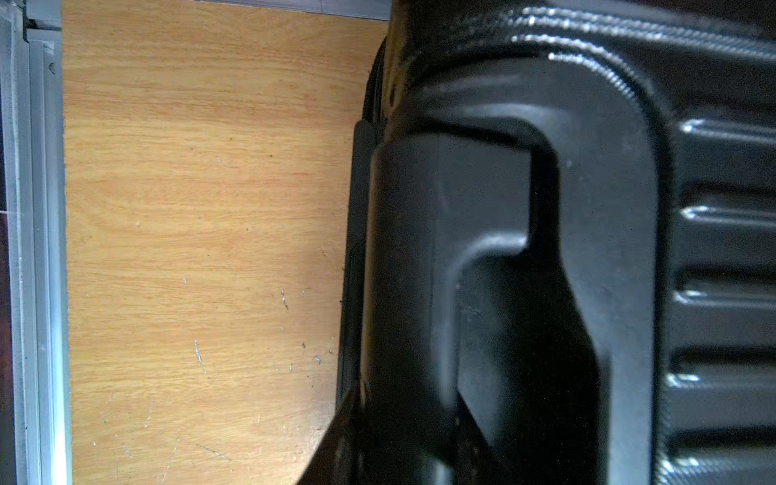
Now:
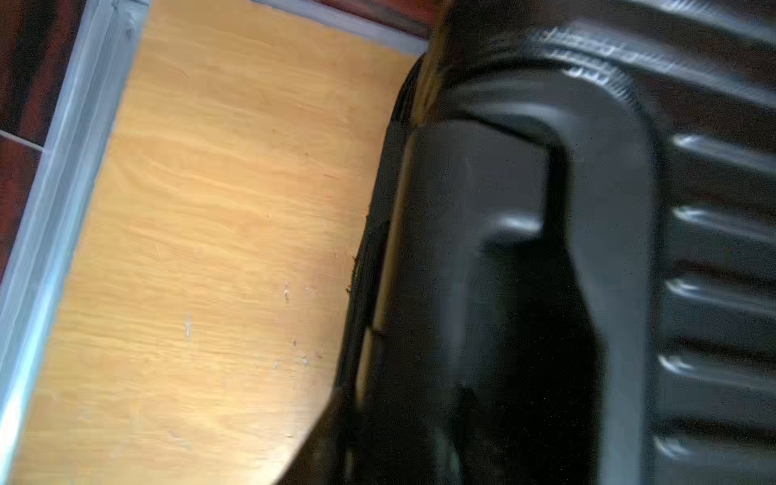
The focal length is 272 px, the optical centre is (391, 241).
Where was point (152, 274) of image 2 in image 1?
[149, 313]
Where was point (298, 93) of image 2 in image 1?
[247, 91]
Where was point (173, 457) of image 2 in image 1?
[216, 469]
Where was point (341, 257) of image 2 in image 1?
[330, 253]
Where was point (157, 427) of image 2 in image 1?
[194, 447]
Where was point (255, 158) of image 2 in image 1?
[219, 172]
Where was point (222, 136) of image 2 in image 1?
[179, 158]
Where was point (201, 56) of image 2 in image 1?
[132, 75]
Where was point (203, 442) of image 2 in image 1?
[240, 451]
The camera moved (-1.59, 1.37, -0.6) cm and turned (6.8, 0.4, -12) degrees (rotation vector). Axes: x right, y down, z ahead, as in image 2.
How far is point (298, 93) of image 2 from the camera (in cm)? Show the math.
Match in image 1: (247, 91)
Lens distortion: small, but non-square pixels can throw off triangulation
Depth ≈ 26.8 cm
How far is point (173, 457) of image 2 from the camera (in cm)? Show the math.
Match in image 1: (216, 469)
Lens distortion: small, but non-square pixels can throw off triangulation
Depth ≈ 22.2 cm
